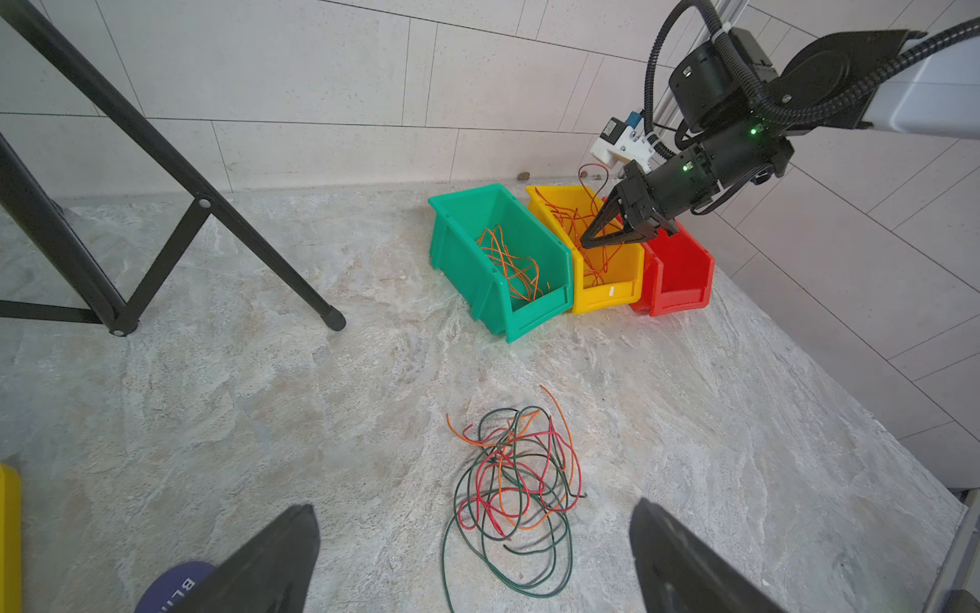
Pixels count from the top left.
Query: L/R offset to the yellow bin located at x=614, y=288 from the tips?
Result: right by 18.2 centimeters
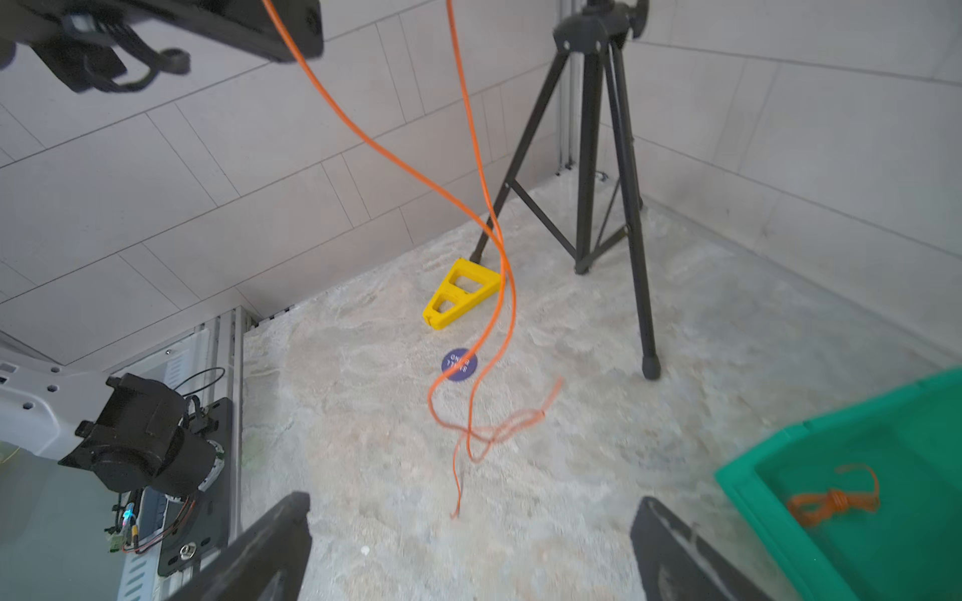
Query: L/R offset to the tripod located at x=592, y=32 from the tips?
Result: right by 10.5 centimeters
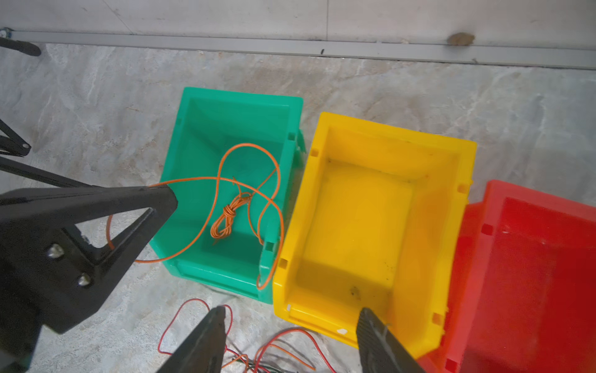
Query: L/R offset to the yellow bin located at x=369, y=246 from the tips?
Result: right by 8.7 centimeters
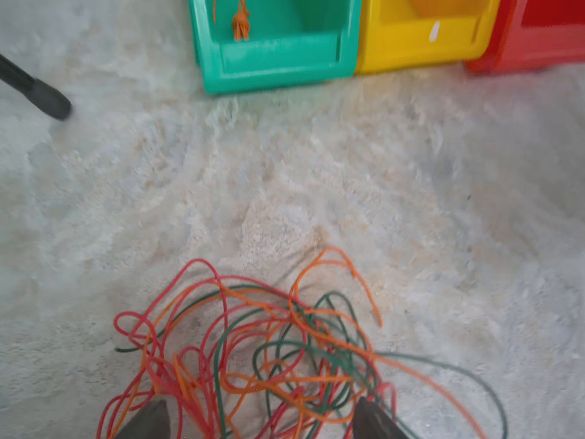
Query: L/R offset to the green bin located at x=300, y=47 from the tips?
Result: right by 2.9 centimeters
